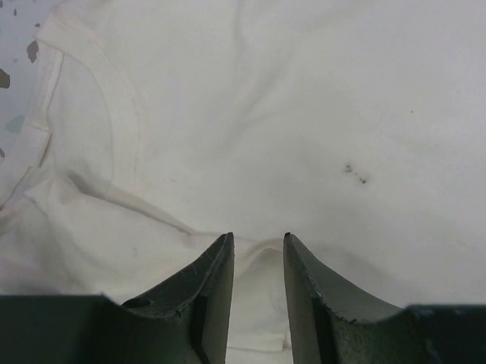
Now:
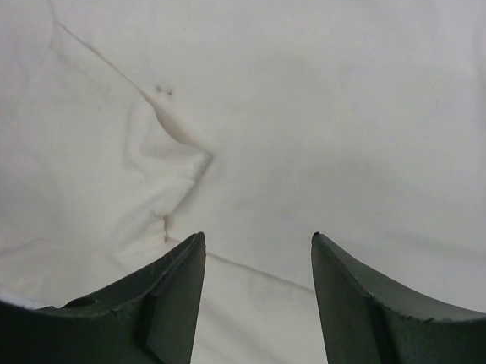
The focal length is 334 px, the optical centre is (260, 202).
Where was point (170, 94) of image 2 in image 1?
[361, 179]
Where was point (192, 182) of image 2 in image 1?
hidden
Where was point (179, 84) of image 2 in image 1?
[379, 172]
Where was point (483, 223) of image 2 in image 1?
out of view
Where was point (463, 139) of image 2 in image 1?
out of view
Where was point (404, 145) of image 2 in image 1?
out of view
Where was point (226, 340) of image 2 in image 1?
out of view
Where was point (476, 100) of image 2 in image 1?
out of view
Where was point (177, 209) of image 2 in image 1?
hidden
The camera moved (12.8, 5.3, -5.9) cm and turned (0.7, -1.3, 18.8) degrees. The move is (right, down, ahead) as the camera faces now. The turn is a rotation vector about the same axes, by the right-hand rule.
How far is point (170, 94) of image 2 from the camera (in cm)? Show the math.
In image 1: (361, 179)
Lens distortion: small
Corrected for the turn = (361, 179) rotated by (-0.7, 1.3, -18.8) degrees = (357, 150)
Disparity in x = 357 - 170 = 187 px
Pixels from centre = 357 - 260 = 97 px
Depth = (focal length × move right - pixels from centre × move ahead) / disparity = (334 × 12.8 - 97 × (-5.9)) / 187 = (4275.2 - (-572.3)) / 187 = 4847.5 / 187 = 25.9 cm
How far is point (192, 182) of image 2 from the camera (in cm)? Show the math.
In image 1: hidden, so can't triangulate
Depth by eye ≈ 26.3 cm
